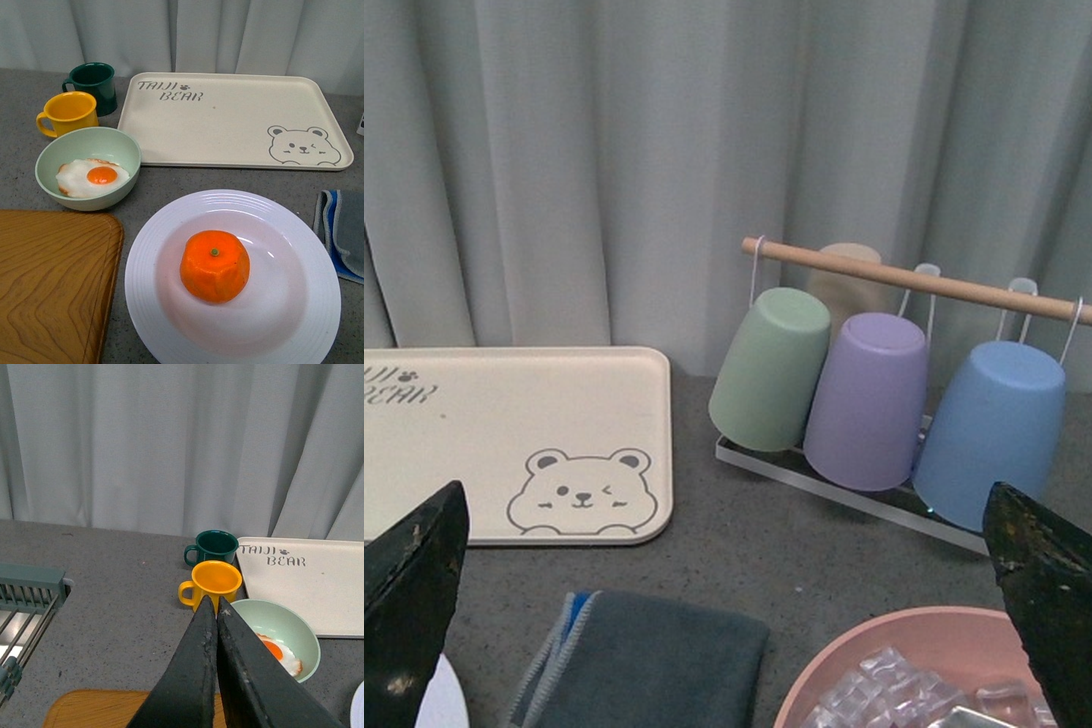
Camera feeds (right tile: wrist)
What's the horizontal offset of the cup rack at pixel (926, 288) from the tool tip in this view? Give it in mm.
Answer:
180 mm to the right
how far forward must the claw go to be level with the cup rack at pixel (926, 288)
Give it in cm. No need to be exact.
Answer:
34 cm
